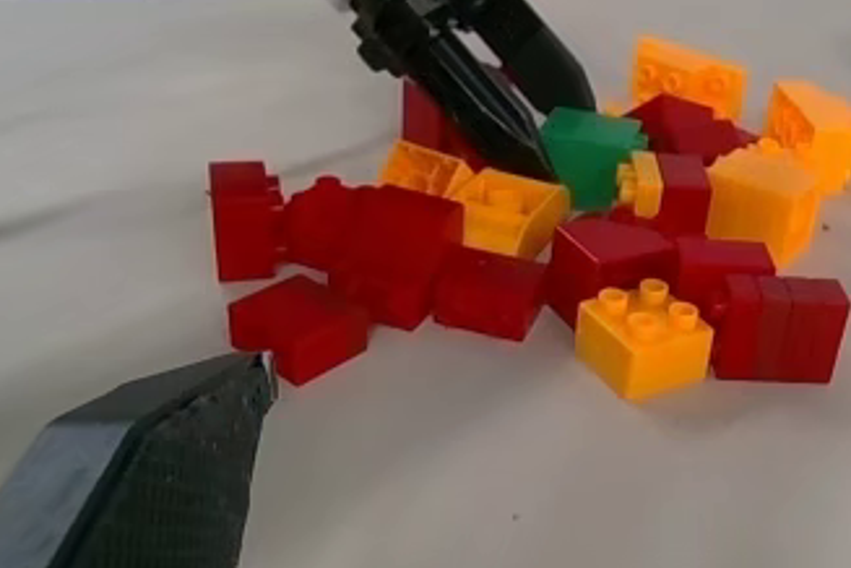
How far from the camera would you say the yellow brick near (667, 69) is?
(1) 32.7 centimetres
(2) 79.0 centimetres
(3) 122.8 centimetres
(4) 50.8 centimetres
4

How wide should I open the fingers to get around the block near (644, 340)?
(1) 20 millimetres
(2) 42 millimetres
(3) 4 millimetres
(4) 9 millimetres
2

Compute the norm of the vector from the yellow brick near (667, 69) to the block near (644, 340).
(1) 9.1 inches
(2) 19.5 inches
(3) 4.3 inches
1

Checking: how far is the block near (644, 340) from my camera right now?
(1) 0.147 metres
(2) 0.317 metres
2

